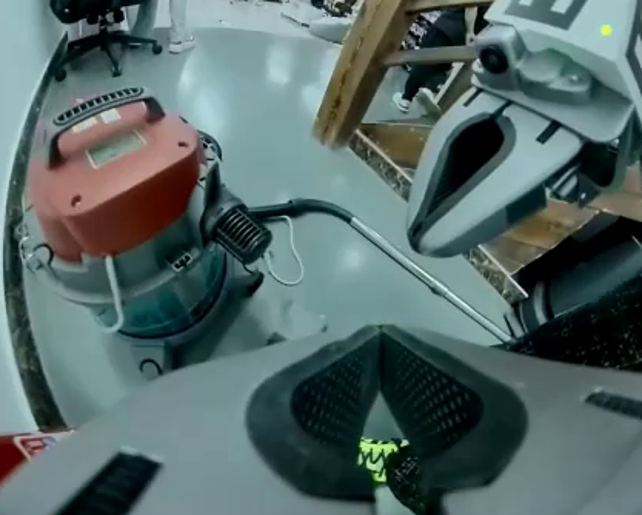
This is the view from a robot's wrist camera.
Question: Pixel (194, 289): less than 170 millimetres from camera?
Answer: no

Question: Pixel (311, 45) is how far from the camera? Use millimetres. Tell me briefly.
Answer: About 1958 millimetres from the camera.

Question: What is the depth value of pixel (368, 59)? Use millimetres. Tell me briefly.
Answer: It's about 645 millimetres away.

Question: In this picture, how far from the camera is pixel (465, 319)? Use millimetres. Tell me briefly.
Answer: Somewhere near 744 millimetres.

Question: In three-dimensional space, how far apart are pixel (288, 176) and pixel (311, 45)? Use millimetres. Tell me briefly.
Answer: Best guess: 2274 millimetres.

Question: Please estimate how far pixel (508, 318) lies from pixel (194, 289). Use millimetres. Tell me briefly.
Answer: 1083 millimetres or so.

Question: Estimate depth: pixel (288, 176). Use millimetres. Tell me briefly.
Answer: Estimated at 864 millimetres.

